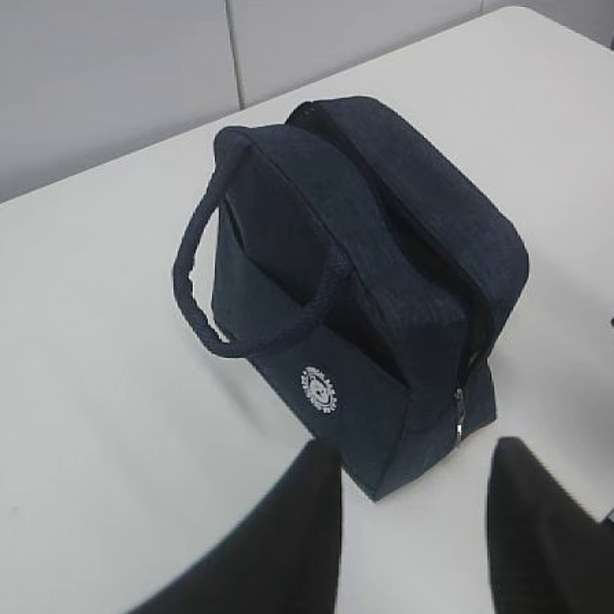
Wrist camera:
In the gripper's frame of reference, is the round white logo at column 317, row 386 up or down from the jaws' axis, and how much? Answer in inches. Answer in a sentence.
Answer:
The gripper's vertical error to the round white logo at column 317, row 386, expressed in its own frame, is 5.3 inches down.
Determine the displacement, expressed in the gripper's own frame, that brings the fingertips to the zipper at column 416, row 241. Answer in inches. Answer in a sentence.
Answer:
Using the gripper's own axes, the move from the fingertips to the zipper at column 416, row 241 is 0.2 inches right, 1.2 inches down and 10.8 inches forward.
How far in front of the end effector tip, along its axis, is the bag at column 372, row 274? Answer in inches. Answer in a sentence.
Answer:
Depth-wise, along the approach, the bag at column 372, row 274 lies in front of the fingers by 9.4 inches.
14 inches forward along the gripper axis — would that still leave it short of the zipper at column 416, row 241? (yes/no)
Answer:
no
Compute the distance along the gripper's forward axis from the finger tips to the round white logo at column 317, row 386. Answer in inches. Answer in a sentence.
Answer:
In the pointing direction, the distance still to close between the jaws and the round white logo at column 317, row 386 is 11.5 inches.
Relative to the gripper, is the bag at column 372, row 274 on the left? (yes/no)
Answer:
yes
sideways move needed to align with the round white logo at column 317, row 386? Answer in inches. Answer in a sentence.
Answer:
The lateral offset of the round white logo at column 317, row 386 from the gripper fingertips is 2.3 inches left.
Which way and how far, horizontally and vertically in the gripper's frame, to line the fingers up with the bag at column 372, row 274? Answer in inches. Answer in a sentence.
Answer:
To center the bag at column 372, row 274 on the tool axis, the gripper moves 0.8 inches left and 1.5 inches down.
